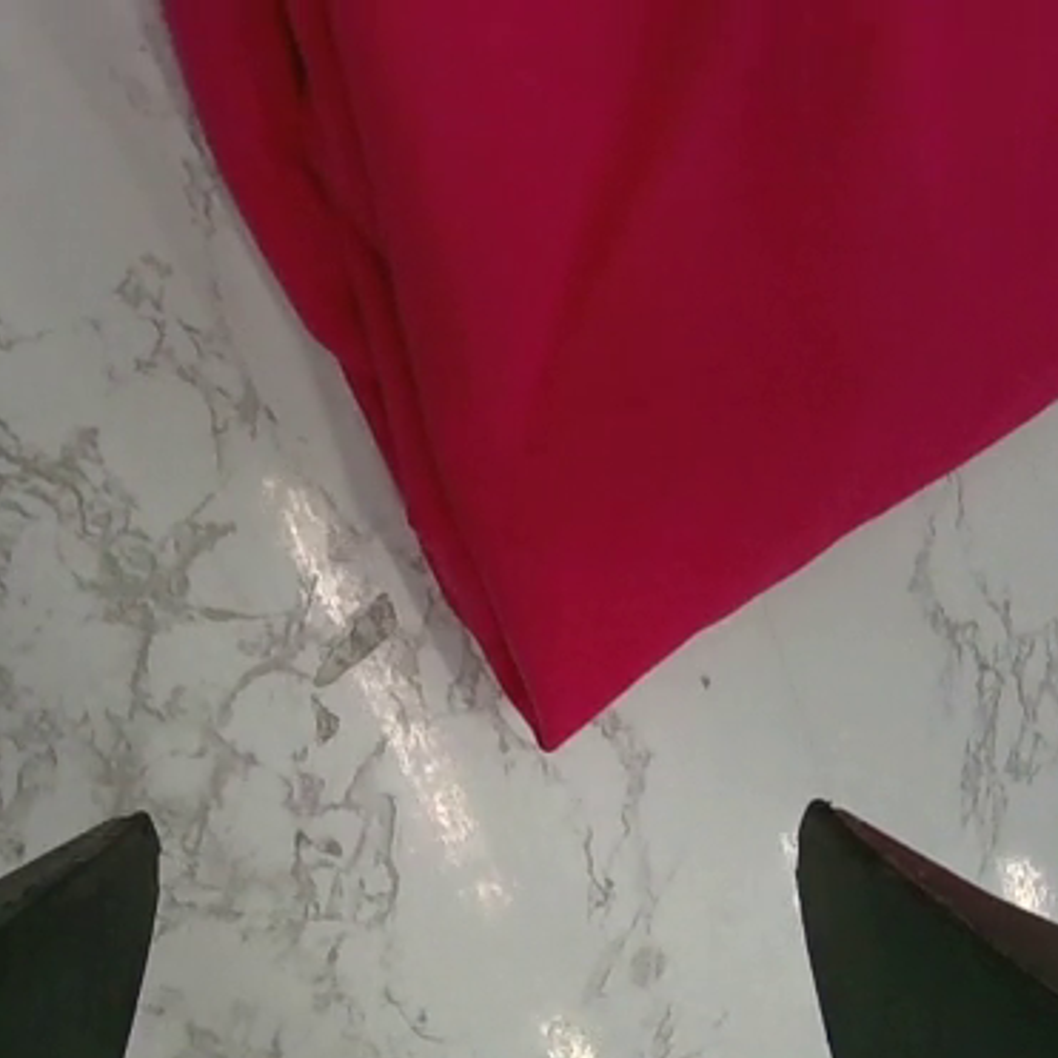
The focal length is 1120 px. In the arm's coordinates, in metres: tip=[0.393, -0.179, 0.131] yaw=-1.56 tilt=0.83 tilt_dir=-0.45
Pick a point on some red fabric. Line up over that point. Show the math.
Red fabric: at (674, 283)
Where the gripper would land: (247, 694)
Offset right in the image ≈ 0.090 m
Offset up in the image ≈ 0.092 m
Image right, in the arm's axes = (cos(yaw), sin(yaw)) = (cos(-1.56), sin(-1.56)) = (0.011, -1.000)
Image up, in the arm's axes = (-sin(yaw), cos(yaw)) = (1.000, 0.011)
Move = offset right × image right + offset up × image up = 0.090 × (0.011, -1.000) + 0.092 × (1.000, 0.011) = (0.093, -0.089) m
Goal = tip + move = (0.393, -0.179) + (0.093, -0.089) = (0.486, -0.268) m
Distance to move = √(0.093² + (-0.089)²) = 0.129 m
Lined up before the move (within 0.02 m)? 0.129 ≥ 0.02, so no
